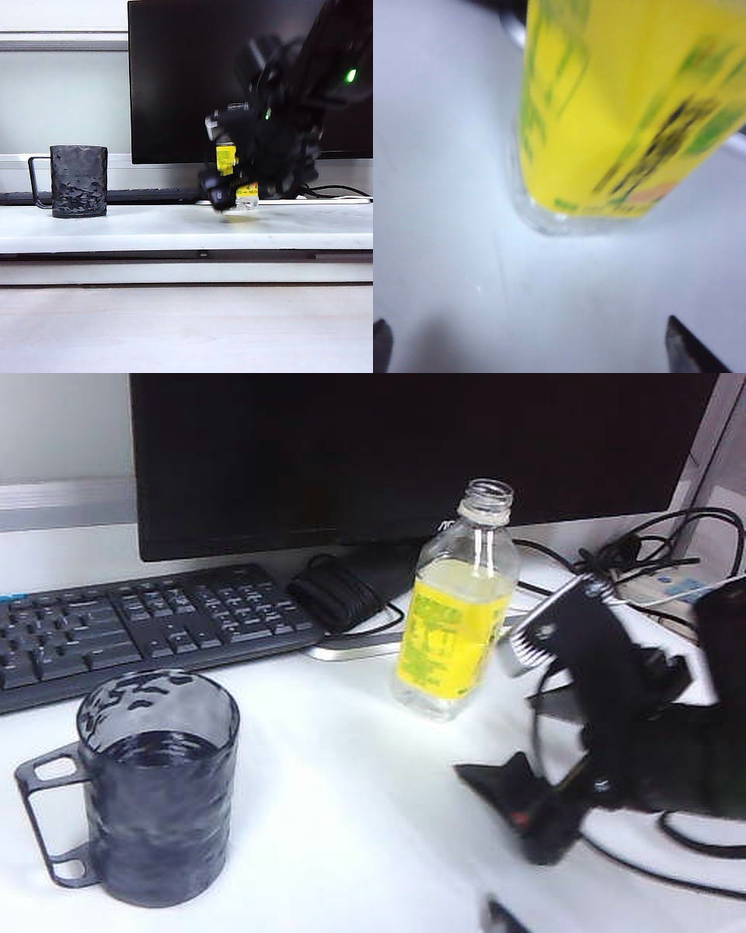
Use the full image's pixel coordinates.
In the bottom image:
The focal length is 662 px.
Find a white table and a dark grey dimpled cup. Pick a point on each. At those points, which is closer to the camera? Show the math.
White table: at (322, 824), depth ≈ 39.5 cm
Dark grey dimpled cup: at (157, 784), depth ≈ 28.9 cm
Comparison: 28.9 < 39.5
Answer: dark grey dimpled cup
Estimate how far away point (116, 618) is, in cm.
52.2
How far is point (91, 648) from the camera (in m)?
0.483
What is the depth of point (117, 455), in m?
0.543
